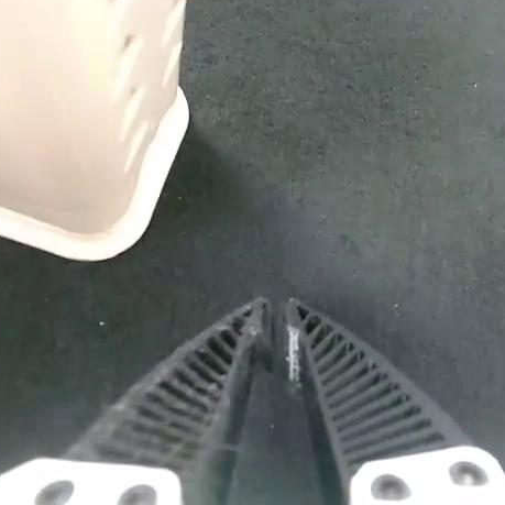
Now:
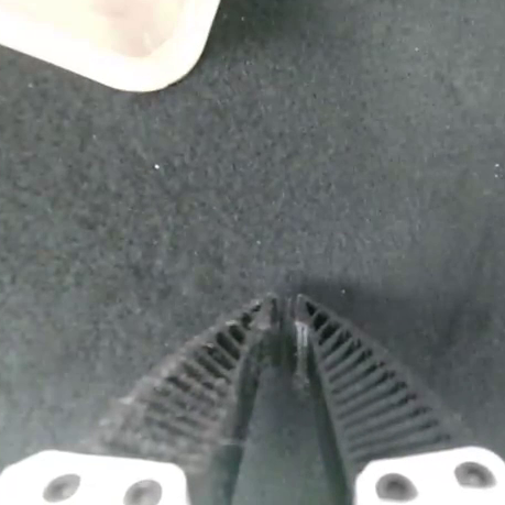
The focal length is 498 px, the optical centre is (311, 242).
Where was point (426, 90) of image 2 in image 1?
[335, 246]
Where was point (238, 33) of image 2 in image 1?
[177, 208]
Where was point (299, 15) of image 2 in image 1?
[228, 193]
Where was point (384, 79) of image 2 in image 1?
[300, 239]
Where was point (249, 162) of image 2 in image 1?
[186, 313]
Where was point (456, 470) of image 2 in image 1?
on the gripper
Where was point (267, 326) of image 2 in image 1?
moved
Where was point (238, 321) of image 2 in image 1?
moved
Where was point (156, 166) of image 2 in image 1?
[103, 322]
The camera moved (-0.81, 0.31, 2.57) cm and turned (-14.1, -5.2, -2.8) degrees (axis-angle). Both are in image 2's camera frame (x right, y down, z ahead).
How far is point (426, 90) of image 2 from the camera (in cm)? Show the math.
Match in image 1: (335, 246)
Lens distortion: small
Corrected for the turn = (335, 246) rotated by (14.1, 5.2, 2.8) degrees = (385, 123)
Shift in x = 385 - 426 = -41 px
Pixels from centre = 385 - 311 = 74 px
Depth = (focal length * move right - pixels from centre * move ahead) / shift = (498 * (-0.81) - 74 * 2.57) / (-41) = (-403.38 - 190.18) / (-41) = -593.56 / (-41) = 14.5 cm
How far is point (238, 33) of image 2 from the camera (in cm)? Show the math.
Match in image 1: (177, 208)
Lens distortion: small
Corrected for the turn = (177, 208) rotated by (14.1, 5.2, 2.8) degrees = (224, 76)
Shift in y = 76 - 33 = 43 px
Pixels from centre = 76 - 242 = -166 px
Depth = (focal length * move down - pixels from centre * move ahead) / shift = (498 * 0.31 - (-166) * 2.57) / 43 = (154.38 - (-426.62)) / 43 = 581 / 43 = 13.5 cm
